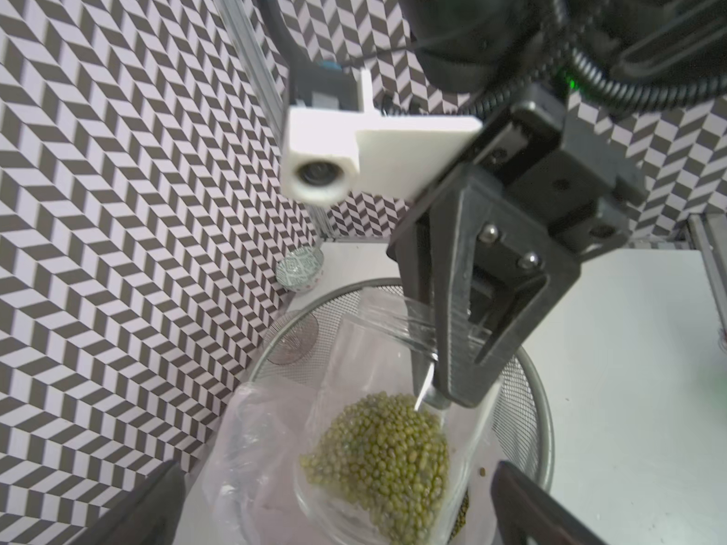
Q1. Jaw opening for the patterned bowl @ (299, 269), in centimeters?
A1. 9.5 centimeters

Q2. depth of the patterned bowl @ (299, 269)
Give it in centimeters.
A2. 65.2 centimeters

